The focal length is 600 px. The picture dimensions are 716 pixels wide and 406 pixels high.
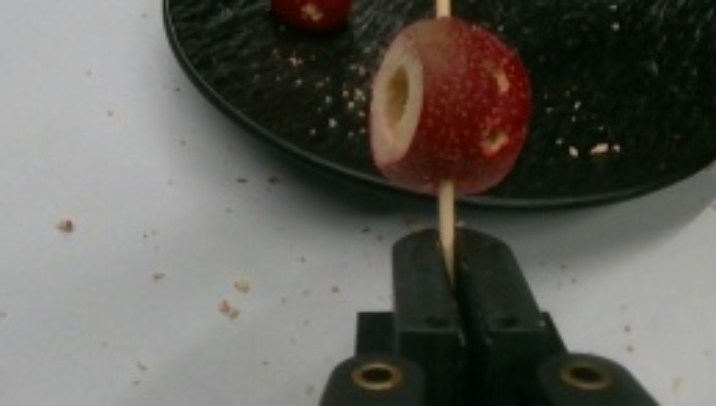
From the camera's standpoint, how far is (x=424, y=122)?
8.2 centimetres

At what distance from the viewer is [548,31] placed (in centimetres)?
23.3

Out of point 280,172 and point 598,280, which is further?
point 280,172

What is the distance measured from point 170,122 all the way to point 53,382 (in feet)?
0.300

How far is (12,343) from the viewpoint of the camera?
0.146m

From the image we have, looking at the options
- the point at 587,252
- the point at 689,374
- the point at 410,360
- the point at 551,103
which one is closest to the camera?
the point at 410,360

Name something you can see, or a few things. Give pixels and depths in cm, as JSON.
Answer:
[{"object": "black round plate", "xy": [628, 51], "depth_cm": 22.3}]

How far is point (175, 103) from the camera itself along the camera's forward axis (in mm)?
207

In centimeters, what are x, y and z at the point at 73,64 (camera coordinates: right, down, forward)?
(-9.9, -4.8, 21.8)

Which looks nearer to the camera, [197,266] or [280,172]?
[197,266]

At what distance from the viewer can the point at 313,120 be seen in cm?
17.8

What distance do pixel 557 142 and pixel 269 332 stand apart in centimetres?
10.4

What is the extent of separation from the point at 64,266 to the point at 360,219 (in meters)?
0.081

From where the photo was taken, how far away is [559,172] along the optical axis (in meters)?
0.170

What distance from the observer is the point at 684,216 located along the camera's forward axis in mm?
184

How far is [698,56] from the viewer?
8.38 inches

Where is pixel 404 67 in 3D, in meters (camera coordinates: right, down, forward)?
(0.007, -0.019, 0.087)
